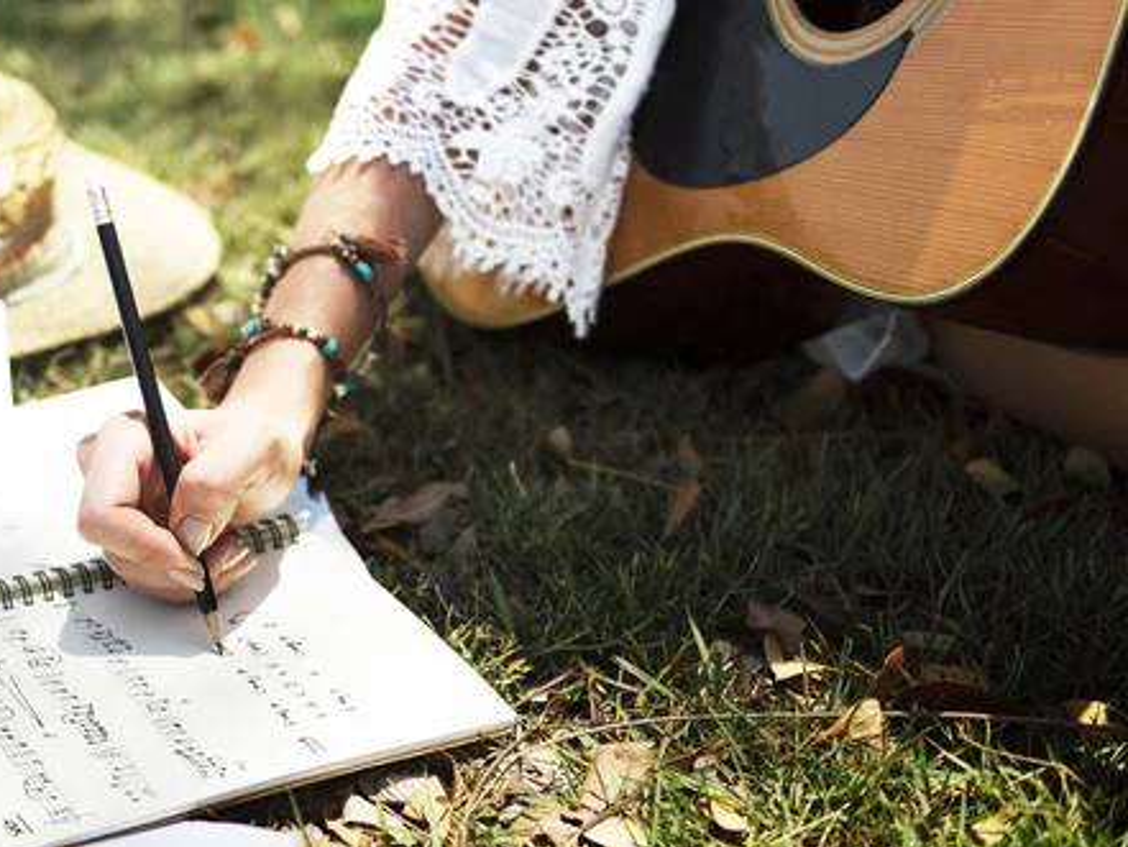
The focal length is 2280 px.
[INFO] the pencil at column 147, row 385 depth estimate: 85 cm.
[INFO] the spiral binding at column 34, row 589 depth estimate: 88 cm.
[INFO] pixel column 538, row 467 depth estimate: 104 cm.
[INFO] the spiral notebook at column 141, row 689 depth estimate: 85 cm.
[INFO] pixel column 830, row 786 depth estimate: 83 cm.
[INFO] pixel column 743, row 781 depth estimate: 84 cm.
